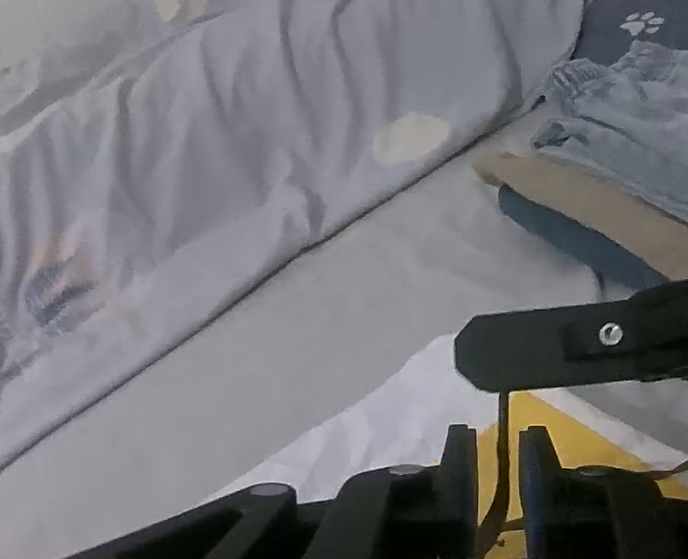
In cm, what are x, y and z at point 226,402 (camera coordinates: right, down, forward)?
(-9.4, 9.4, 48.5)

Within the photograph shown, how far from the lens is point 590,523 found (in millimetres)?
87

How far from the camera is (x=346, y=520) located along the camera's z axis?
0.09 meters

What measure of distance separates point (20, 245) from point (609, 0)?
0.88 meters

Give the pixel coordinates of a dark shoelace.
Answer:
(501, 432)

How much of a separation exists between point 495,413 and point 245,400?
0.20 metres

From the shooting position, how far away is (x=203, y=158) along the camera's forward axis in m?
0.78

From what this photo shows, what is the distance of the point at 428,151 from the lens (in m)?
0.75

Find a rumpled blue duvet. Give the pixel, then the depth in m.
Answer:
(161, 168), 0.773 m

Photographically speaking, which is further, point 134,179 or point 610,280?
point 134,179

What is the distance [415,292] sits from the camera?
53.6 cm

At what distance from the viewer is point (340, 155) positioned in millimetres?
793

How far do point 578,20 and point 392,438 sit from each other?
28.53 inches

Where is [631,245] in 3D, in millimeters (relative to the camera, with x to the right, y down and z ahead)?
(203, -25, 420)

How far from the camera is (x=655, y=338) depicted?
107 mm

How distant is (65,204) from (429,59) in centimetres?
51.9

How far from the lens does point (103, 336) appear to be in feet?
2.04

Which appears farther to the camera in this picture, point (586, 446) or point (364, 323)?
point (364, 323)

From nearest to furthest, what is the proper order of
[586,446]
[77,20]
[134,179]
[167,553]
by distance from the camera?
[167,553] < [586,446] < [134,179] < [77,20]
